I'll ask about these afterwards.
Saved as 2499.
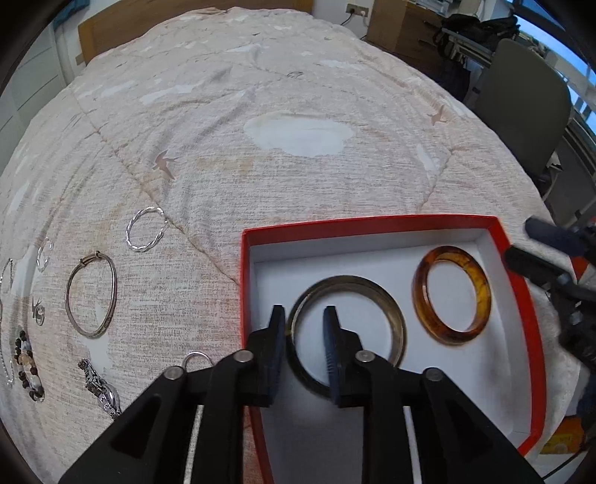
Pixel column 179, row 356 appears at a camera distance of 11.5 cm.
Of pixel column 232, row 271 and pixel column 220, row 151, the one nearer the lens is pixel column 232, row 271.
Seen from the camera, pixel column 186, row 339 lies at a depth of 12.1 cm.
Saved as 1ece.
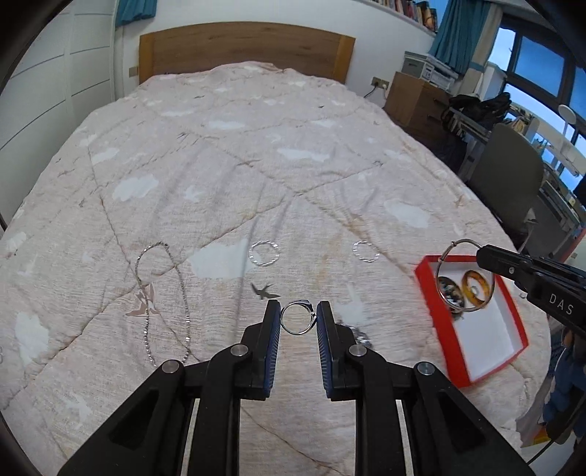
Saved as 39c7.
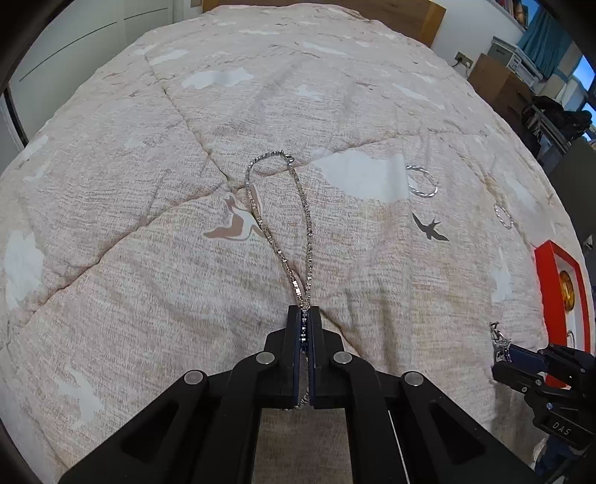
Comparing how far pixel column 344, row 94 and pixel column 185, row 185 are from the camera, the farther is pixel column 344, row 94.
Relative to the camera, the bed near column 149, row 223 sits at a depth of 12.3 cm.
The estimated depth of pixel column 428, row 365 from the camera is 11.8 cm.
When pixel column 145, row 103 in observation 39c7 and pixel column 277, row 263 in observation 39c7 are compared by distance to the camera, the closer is pixel column 277, row 263 in observation 39c7.
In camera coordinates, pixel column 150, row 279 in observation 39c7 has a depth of 11.1 cm.
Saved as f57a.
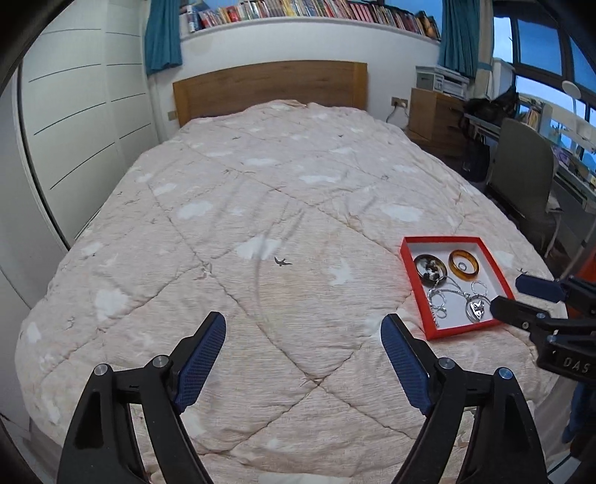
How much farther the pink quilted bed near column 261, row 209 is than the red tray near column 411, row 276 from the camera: 17.4 cm.
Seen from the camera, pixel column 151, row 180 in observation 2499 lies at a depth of 16.8 cm.
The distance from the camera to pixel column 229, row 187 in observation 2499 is 17.0 cm.
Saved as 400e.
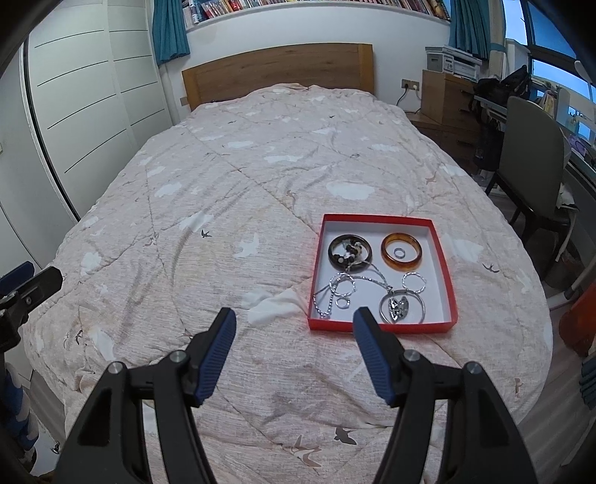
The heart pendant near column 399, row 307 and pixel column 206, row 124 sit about 133.4 cm from each other.
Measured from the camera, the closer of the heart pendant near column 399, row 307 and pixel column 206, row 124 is the heart pendant near column 399, row 307.
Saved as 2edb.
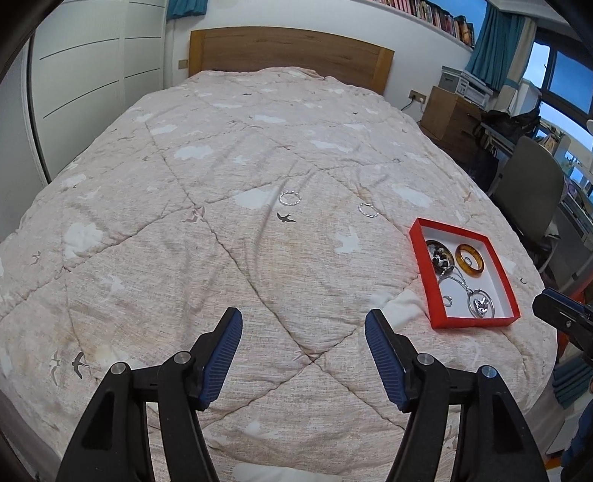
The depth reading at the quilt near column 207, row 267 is 29.4 cm.
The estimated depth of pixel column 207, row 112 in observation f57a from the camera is 147.6 cm.
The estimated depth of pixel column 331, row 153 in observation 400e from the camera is 68.2 cm.
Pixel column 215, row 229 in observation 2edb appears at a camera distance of 33.5 cm.
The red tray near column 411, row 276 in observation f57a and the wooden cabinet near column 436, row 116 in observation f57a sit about 168.5 cm from each other.
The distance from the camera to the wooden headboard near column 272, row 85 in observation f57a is 141.3 cm.
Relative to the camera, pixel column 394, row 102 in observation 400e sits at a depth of 151.3 cm.
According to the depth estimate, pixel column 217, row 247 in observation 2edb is 31.7 cm from the camera.
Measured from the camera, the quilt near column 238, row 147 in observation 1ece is 47.8 cm away.
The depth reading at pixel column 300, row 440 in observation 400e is 19.8 cm.
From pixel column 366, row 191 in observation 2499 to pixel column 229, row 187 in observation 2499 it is 11.3 cm.
